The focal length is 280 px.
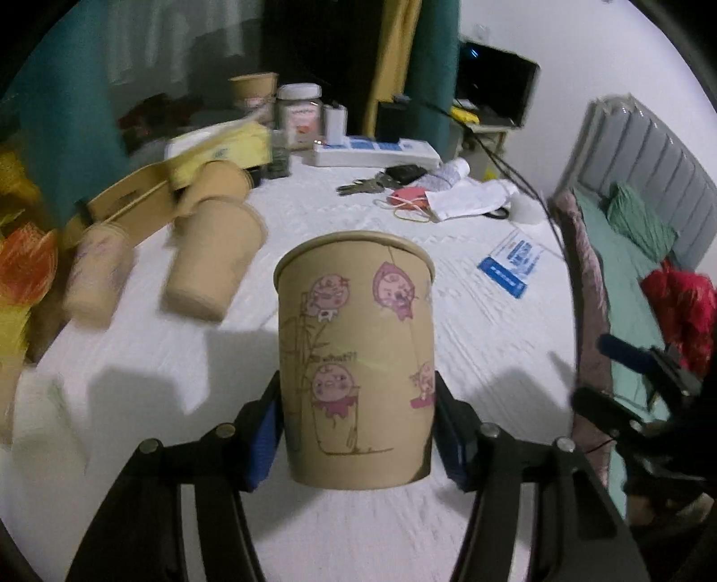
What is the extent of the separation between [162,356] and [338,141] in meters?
0.366

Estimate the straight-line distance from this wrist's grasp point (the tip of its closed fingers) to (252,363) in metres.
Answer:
0.094

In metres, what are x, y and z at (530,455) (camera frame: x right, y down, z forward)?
(0.056, 0.048, 0.065)

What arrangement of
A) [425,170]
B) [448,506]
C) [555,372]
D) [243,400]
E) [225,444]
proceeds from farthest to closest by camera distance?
[425,170]
[555,372]
[243,400]
[448,506]
[225,444]

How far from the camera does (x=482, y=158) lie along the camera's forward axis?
1139 mm

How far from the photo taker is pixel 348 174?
36.1 cm

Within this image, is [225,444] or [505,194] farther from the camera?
[505,194]

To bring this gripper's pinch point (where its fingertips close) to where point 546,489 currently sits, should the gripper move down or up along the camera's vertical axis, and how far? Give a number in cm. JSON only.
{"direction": "down", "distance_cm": 2.0}

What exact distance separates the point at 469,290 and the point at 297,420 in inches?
8.22

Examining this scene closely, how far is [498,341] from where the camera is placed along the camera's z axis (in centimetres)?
21.1

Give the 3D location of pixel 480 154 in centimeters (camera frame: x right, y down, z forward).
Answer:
(61.7, -74.8, 110.5)

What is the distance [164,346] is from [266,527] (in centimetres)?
15.9

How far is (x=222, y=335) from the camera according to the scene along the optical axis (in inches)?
7.81

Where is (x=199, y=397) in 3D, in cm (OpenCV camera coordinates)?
(-11.1, 6.5, 16.6)

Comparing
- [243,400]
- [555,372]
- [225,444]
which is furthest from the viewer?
[555,372]

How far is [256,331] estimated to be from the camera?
203 mm

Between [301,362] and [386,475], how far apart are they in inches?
1.81

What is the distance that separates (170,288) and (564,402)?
1.080 ft

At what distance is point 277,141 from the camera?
0.369 m

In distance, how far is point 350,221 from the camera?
292 millimetres

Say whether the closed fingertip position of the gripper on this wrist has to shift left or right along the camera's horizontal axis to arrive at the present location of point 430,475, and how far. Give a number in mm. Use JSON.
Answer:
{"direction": "right", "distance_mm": 49}

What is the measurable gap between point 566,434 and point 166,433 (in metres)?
0.311

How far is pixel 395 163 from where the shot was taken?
373 mm

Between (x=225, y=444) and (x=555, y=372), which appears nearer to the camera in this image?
(x=225, y=444)

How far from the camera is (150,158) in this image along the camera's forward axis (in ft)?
1.639

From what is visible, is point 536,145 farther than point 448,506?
Yes

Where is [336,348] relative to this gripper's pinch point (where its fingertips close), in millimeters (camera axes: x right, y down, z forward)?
(-6, -22, -46)
